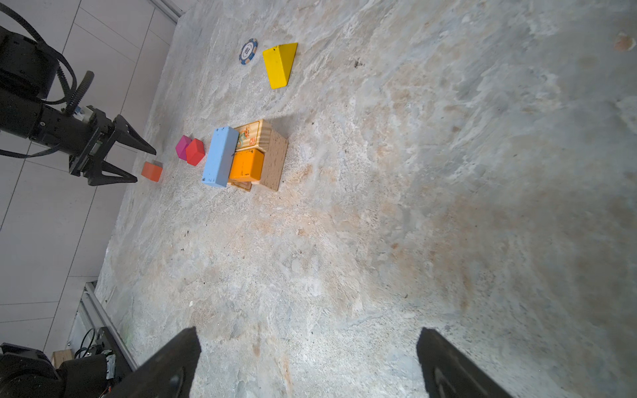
Operator: If the blue brick at (220, 157) had to be moved to sit on the centre marker, should it go left or right?
Robot: right
Operator: A puck slides from the blue brick at (220, 157) horizontally toward the left border of the image. Will it go over the image's central vertical line?
Robot: no
